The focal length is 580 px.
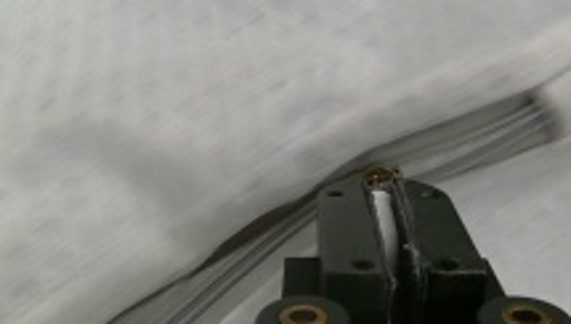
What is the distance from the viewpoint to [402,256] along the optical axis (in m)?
0.087

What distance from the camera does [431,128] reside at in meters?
0.142

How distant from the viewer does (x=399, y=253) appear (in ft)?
0.291

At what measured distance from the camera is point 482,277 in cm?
7.5

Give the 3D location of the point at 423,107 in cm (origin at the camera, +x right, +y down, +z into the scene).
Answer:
(3.4, -1.3, 14.0)

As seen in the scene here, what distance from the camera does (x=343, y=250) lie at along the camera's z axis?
0.277 ft

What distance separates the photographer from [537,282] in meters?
0.157

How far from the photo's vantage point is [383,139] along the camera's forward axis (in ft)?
0.445

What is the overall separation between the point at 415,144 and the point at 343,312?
8.0 centimetres

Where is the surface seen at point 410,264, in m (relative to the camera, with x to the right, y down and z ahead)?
(0.018, 0.015, 0.082)

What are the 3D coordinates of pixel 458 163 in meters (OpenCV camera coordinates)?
(0.047, 0.000, 0.155)

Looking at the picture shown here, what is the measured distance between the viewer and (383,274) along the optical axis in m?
0.078

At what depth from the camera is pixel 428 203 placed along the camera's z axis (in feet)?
0.323
